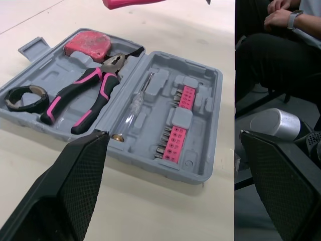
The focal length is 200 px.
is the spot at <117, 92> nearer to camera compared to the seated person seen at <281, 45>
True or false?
True
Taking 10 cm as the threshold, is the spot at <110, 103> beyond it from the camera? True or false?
True
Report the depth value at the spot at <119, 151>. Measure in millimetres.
Roughly 194 mm
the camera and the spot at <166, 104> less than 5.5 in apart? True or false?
False
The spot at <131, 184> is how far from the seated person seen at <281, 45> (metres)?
Roughly 0.892 m
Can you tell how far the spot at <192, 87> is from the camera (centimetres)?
Roughly 27.8 cm
